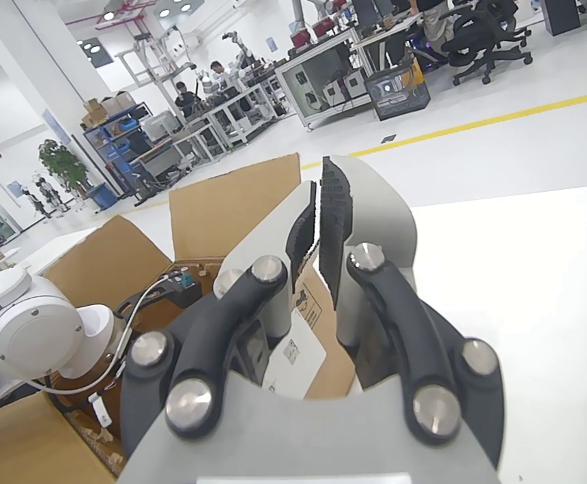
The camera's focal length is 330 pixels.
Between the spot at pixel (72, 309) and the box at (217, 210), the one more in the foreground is the spot at pixel (72, 309).
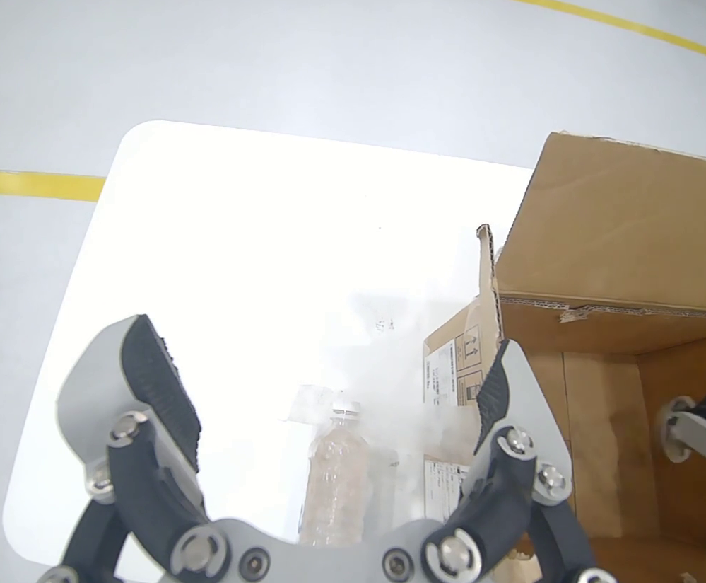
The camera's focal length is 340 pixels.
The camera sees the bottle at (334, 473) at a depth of 35.0 cm.
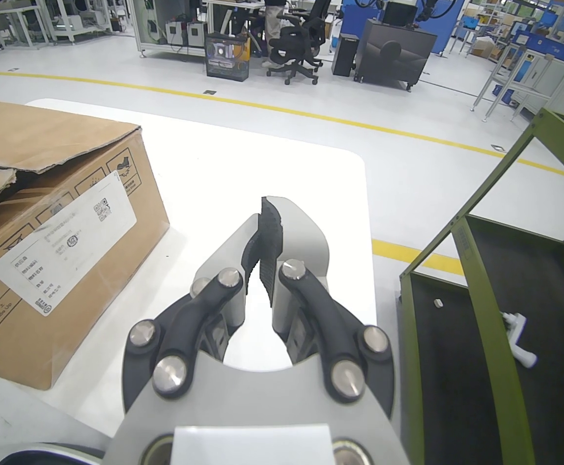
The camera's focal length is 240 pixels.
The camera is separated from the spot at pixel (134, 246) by 26.6 cm.
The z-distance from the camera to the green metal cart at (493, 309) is 50.2 cm.
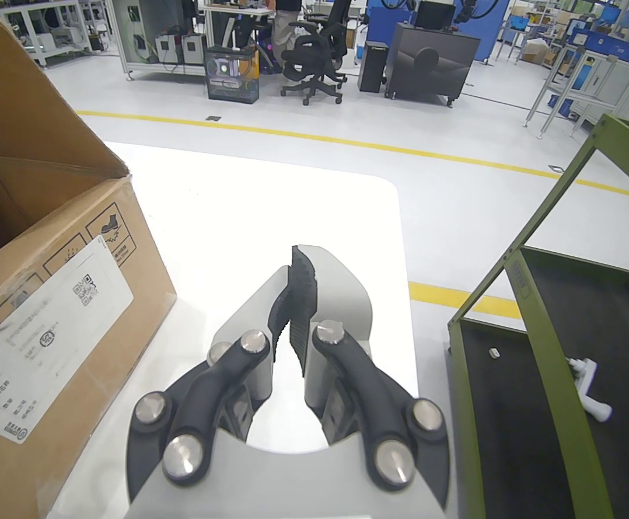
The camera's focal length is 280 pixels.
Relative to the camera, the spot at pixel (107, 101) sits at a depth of 249.6 cm.
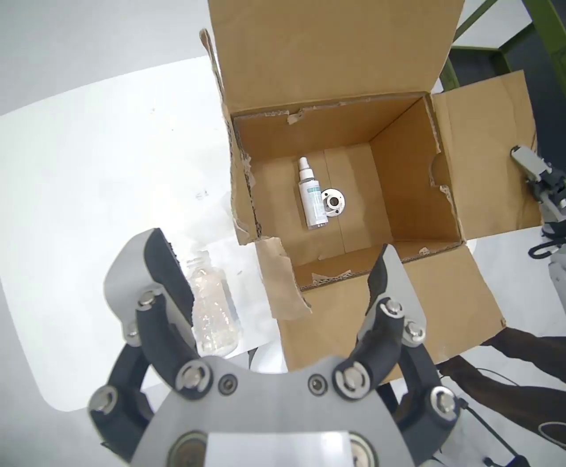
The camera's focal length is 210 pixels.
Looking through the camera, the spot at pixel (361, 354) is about 6.9 cm away.
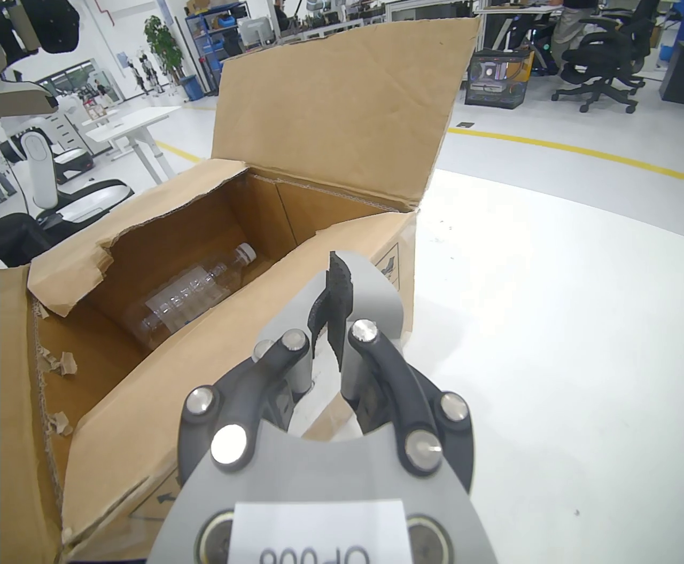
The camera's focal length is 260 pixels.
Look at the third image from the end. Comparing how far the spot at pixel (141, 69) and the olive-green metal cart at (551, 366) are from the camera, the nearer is the olive-green metal cart at (551, 366).
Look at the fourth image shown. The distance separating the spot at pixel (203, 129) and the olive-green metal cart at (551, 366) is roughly 246.5 cm.
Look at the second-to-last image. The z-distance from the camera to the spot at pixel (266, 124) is 29.0 cm.
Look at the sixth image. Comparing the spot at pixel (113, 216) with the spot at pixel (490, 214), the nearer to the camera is the spot at pixel (113, 216).
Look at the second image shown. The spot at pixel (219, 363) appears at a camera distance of 38.9 cm.
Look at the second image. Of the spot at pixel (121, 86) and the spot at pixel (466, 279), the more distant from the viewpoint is the spot at pixel (121, 86).
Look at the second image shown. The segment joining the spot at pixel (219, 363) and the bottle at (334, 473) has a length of 18.5 cm.
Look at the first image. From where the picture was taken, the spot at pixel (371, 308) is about 8.1 cm away.
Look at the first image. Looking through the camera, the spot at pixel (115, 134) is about 440.6 cm away.
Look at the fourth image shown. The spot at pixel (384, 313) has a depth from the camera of 34.0 cm.
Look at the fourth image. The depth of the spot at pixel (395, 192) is 54.2 cm.
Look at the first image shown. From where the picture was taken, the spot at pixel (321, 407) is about 6.3 cm away.
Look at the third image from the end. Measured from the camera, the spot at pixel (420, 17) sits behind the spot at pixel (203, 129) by 59.9 cm.
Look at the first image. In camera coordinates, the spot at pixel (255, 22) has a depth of 531.6 cm.
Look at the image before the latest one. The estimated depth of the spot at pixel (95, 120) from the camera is 38.1 cm.
